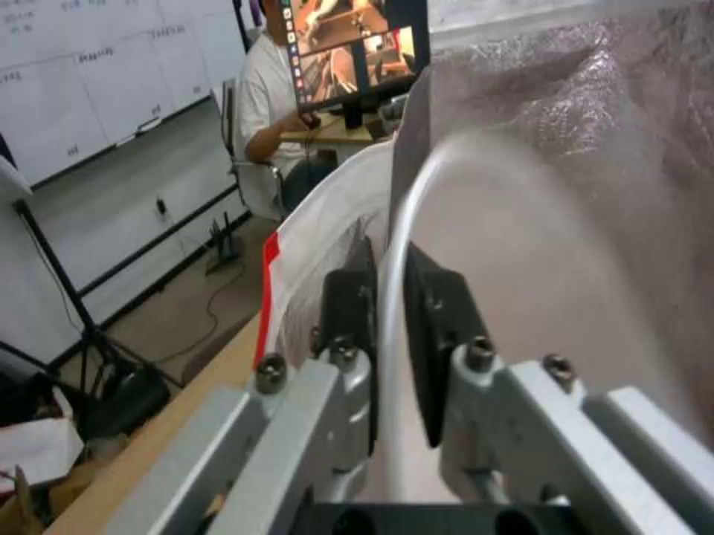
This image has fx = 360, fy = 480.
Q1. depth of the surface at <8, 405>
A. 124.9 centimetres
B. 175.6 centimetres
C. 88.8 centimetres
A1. B

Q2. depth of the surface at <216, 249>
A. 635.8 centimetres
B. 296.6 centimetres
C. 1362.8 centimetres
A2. B

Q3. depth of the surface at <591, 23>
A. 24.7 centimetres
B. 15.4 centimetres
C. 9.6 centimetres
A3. A

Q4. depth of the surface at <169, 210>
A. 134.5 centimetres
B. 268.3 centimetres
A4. B

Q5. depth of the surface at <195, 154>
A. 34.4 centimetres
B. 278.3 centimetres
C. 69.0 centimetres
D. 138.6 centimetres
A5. B

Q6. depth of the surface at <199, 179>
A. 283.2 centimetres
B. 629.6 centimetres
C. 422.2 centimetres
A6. A

